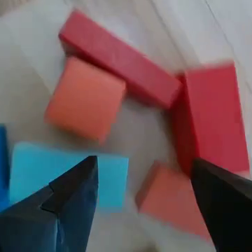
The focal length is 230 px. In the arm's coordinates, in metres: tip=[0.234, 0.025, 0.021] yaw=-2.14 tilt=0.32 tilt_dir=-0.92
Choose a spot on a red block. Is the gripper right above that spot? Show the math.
Red block: pixel (210, 115)
Spot straight below the gripper: (136, 154)
Offset right in the picture ≈ 0.032 m
Offset up in the picture ≈ 0.025 m
Picture right, in the arm's axes = (cos(yaw), sin(yaw)) = (cos(-2.14), sin(-2.14)) = (-0.539, -0.842)
Picture up, in the arm's axes = (-sin(yaw), cos(yaw)) = (0.842, -0.539)
Move = offset right · picture right + offset up · picture up = 0.032 · (-0.539, -0.842) + 0.025 · (0.842, -0.539) = (0.004, -0.040) m
Goal = tip + move = (0.234, 0.025) + (0.004, -0.040) = (0.238, -0.015) m
Distance to move = √(0.004² + (-0.040)²) = 0.040 m
Lined up (within 0.02 m)? 0.040 ≥ 0.02, so no
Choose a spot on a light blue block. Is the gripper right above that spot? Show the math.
Light blue block: pixel (46, 165)
Spot straight below the gripper: (136, 154)
Offset right in the picture ≈ -0.051 m
Offset up in the picture ≈ -0.002 m
Picture right, in the arm's axes = (cos(yaw), sin(yaw)) = (cos(-2.14), sin(-2.14)) = (-0.539, -0.842)
Picture up, in the arm's axes = (-sin(yaw), cos(yaw)) = (0.842, -0.539)
Move = offset right · picture right + offset up · picture up = -0.051 · (-0.539, -0.842) + (-0.002) · (0.842, -0.539) = (0.026, 0.044) m
Goal = tip + move = (0.234, 0.025) + (0.026, 0.044) = (0.260, 0.069) m
Distance to move = √(0.026² + 0.044²) = 0.051 m
Lined up (within 0.02 m)? 0.051 ≥ 0.02, so no
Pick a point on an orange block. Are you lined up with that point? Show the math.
Orange block: pixel (85, 98)
Spot straight below the gripper: (136, 154)
Offset right in the picture ≈ -0.030 m
Offset up in the picture ≈ 0.032 m
Picture right, in the arm's axes = (cos(yaw), sin(yaw)) = (cos(-2.14), sin(-2.14)) = (-0.539, -0.842)
Picture up, in the arm's axes = (-sin(yaw), cos(yaw)) = (0.842, -0.539)
Move = offset right · picture right + offset up · picture up = -0.030 · (-0.539, -0.842) + 0.032 · (0.842, -0.539) = (0.043, 0.008) m
Goal = tip + move = (0.234, 0.025) + (0.043, 0.008) = (0.277, 0.033) m
Distance to move = √(0.043² + 0.008²) = 0.044 m
Lined up (within 0.02 m)? 0.044 ≥ 0.02, so no
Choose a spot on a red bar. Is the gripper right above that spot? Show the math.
Red bar: pixel (118, 59)
Spot straight below the gripper: (136, 154)
Offset right in the picture ≈ -0.015 m
Offset up in the picture ≈ 0.050 m
Picture right, in the arm's axes = (cos(yaw), sin(yaw)) = (cos(-2.14), sin(-2.14)) = (-0.539, -0.842)
Picture up, in the arm's axes = (-sin(yaw), cos(yaw)) = (0.842, -0.539)
Move = offset right · picture right + offset up · picture up = -0.015 · (-0.539, -0.842) + 0.050 · (0.842, -0.539) = (0.050, -0.014) m
Goal = tip + move = (0.234, 0.025) + (0.050, -0.014) = (0.284, 0.011) m
Distance to move = √(0.050² + (-0.014)²) = 0.052 m
Lined up (within 0.02 m)? 0.052 ≥ 0.02, so no
